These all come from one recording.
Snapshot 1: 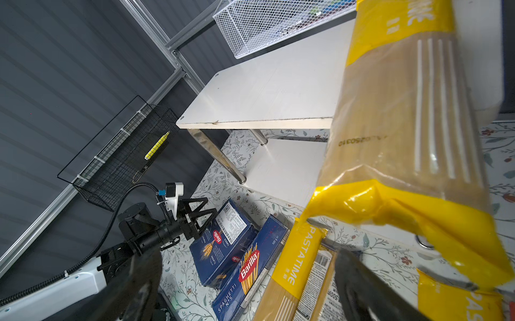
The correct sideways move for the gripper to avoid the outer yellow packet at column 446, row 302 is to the left.
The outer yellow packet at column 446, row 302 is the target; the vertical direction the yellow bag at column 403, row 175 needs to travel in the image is down.
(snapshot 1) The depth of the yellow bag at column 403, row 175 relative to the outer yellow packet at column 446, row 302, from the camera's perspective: closer.
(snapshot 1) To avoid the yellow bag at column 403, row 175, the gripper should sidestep left.
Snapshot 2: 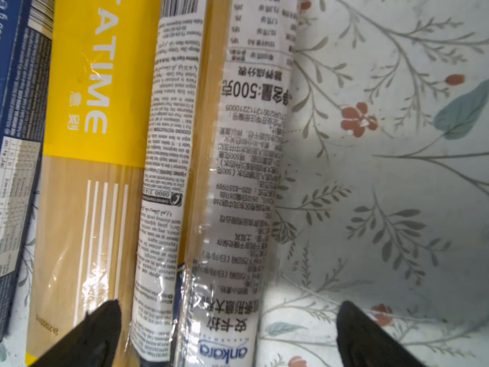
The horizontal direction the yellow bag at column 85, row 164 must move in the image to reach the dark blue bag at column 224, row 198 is right.
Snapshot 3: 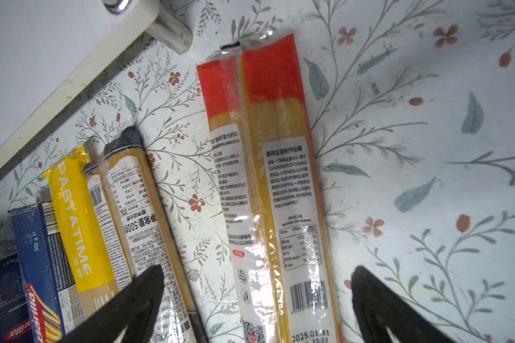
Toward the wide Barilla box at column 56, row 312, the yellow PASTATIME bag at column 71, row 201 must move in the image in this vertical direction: down.
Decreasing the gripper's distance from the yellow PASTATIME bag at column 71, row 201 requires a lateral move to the left.
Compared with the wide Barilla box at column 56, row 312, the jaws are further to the right in the image.
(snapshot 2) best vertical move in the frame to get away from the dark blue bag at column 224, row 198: down
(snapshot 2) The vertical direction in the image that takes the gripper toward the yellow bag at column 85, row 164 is up.
